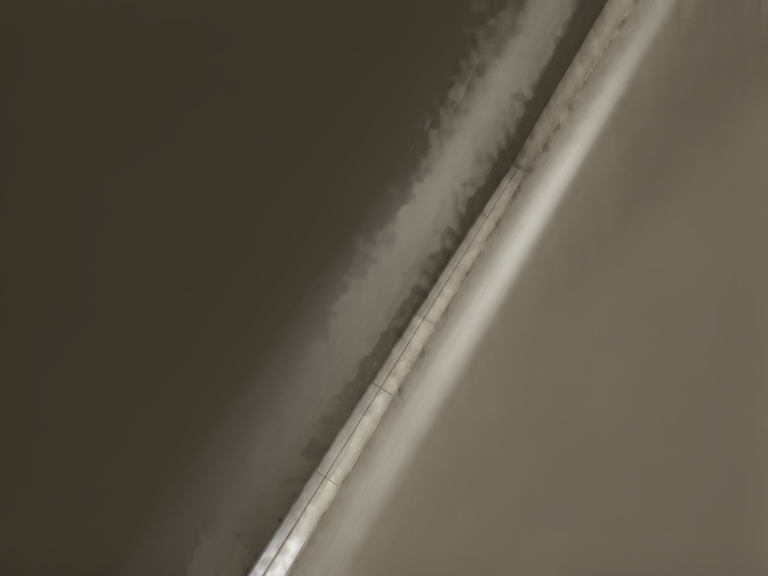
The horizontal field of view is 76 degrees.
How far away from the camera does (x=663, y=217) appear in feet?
0.484

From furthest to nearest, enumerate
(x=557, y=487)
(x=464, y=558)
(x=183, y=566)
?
(x=183, y=566) → (x=464, y=558) → (x=557, y=487)

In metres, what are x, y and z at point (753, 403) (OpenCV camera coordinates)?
(0.051, 0.016, 0.067)

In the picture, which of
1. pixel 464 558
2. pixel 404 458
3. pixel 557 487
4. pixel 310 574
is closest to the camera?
pixel 557 487

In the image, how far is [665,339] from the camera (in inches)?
4.01

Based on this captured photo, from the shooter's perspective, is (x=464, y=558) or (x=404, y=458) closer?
(x=464, y=558)

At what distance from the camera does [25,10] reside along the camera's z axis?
2.90 inches

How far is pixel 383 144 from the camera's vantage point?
0.285 metres

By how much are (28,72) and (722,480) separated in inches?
4.73

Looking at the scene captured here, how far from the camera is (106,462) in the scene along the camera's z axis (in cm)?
18.6

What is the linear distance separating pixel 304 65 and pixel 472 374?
234 mm

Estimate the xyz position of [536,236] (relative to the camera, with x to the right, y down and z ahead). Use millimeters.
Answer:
(141, -48, 451)

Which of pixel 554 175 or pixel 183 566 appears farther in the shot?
pixel 554 175

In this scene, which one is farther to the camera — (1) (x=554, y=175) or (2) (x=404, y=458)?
(1) (x=554, y=175)

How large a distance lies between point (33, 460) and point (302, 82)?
14.1 centimetres

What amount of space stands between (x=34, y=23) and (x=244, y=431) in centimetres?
34.0

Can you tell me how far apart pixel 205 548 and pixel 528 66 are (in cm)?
80.3

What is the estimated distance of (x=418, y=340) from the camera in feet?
7.669

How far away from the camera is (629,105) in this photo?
1.206ft

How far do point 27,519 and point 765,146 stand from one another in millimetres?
232

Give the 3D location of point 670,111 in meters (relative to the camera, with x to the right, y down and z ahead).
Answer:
(0.131, -0.081, 0.223)

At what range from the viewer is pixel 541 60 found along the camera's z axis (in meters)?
0.935

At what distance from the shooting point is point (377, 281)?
0.580 metres
